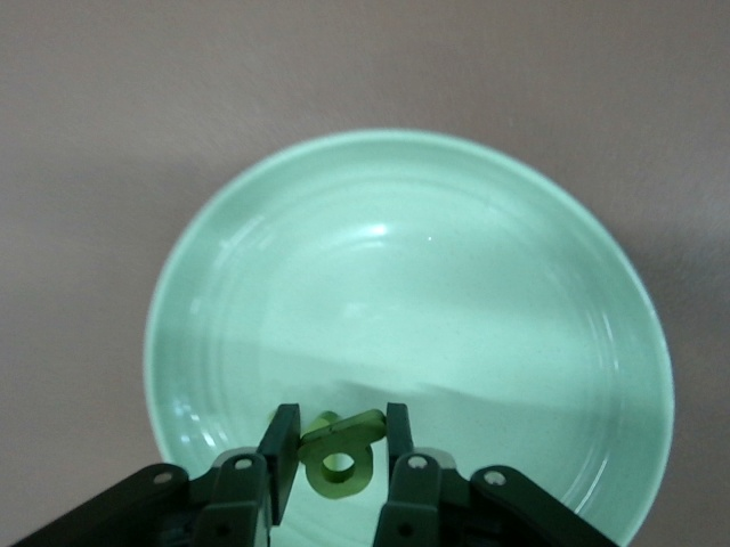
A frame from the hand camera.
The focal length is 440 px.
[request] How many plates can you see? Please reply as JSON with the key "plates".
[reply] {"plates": 1}
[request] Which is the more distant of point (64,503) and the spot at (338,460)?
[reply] point (64,503)
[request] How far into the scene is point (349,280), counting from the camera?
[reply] 186 mm
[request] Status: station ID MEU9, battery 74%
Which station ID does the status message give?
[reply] The station ID is MEU9.
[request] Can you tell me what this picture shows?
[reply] A black two-fingered gripper holds a small green piece with a round hole over a pale green plate on a plain brownish-grey surface.
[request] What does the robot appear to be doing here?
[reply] Moving a small object at a plate
